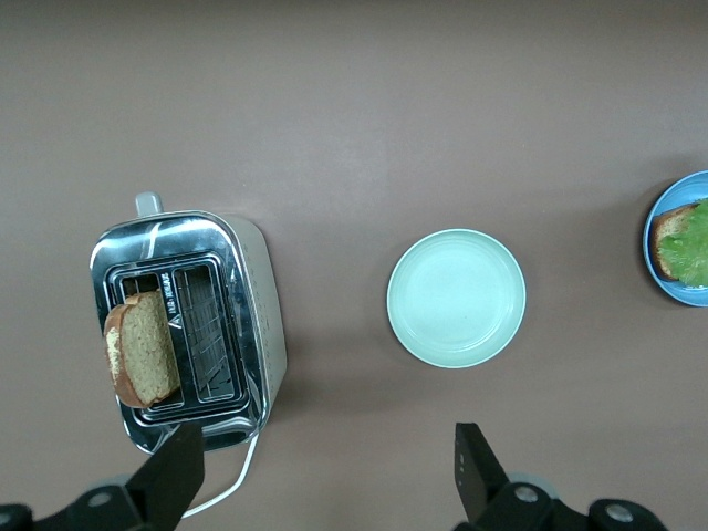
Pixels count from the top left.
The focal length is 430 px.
From the camera's view, which way would the toaster have to be slid to move it away from the gripper, left or right? -> left
Because of the toaster, which side of the frame is the risky lane, right or left? -> left
